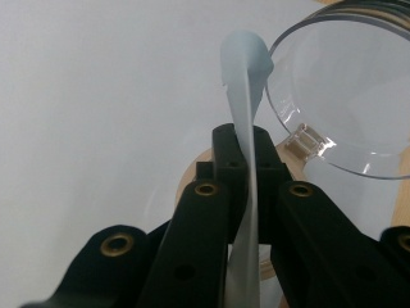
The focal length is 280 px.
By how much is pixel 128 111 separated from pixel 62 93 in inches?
2.69

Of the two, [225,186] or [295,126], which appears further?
[295,126]

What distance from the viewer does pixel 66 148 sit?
0.872 ft

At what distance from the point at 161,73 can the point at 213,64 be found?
0.052m

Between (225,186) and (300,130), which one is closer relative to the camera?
(225,186)

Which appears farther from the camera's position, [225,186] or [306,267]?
[225,186]

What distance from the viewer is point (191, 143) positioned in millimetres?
262

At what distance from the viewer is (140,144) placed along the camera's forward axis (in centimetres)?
26.4

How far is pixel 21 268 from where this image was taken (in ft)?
0.802

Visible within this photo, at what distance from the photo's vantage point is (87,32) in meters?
0.291

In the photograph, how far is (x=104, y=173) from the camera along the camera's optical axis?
25.9cm

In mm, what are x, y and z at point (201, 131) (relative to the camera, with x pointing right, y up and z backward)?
(-3, 21, -265)

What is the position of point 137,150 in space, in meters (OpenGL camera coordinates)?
(-0.062, 0.003, -0.263)

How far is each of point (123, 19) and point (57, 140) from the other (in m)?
0.140

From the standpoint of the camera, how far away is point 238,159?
93 mm

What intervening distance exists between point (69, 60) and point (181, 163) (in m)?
0.156

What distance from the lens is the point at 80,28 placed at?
0.958ft

